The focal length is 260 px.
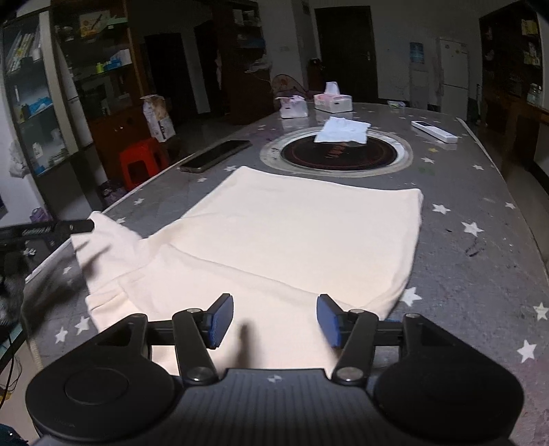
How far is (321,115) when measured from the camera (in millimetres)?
750

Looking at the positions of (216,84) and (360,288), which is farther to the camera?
(216,84)

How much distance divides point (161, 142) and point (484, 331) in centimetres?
235.2

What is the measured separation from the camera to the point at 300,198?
32.7 centimetres

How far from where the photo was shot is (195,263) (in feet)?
0.826

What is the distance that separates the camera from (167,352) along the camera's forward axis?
0.172 m

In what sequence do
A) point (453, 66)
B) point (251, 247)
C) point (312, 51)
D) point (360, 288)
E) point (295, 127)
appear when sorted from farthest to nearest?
point (312, 51) > point (453, 66) > point (295, 127) > point (251, 247) > point (360, 288)

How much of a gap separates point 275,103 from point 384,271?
167.96 inches

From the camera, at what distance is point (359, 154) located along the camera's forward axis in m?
0.458

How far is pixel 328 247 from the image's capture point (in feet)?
0.808

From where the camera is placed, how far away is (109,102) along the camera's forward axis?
1.753m

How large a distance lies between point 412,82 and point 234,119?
318.9 cm

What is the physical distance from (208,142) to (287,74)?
6.128 feet

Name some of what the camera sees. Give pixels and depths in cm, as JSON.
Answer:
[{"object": "red stool", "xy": [142, 161], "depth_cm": 178.1}, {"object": "cream garment", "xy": [292, 236], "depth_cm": 26.9}, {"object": "white remote", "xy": [434, 131], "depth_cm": 50.5}, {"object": "grey star-patterned table", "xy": [480, 274], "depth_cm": 19.0}, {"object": "phone", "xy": [216, 154], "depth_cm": 52.2}, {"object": "round dark inset", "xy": [338, 152], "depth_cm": 47.7}]

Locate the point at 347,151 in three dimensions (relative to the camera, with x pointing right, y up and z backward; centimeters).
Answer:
(14.4, 17.1, -47.5)

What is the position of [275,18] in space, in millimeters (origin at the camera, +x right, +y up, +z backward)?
(11, 3593, -3032)

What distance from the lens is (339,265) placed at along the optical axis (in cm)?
22.6

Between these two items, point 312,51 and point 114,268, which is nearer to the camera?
point 114,268
